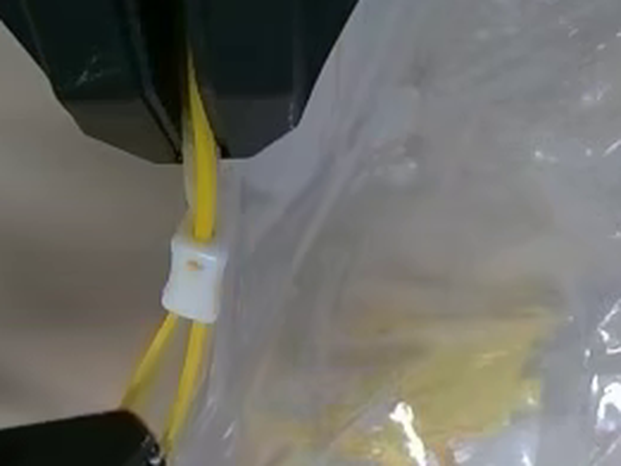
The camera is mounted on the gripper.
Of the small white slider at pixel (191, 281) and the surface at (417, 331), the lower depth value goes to the small white slider at pixel (191, 281).
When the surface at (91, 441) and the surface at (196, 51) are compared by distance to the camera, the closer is the surface at (196, 51).
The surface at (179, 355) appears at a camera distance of 12.1 centimeters.
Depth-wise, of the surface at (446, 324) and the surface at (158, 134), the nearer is the surface at (158, 134).
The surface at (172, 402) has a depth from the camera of 12.0 centimeters.
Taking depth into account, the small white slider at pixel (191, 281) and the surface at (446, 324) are 10.5 centimeters apart.
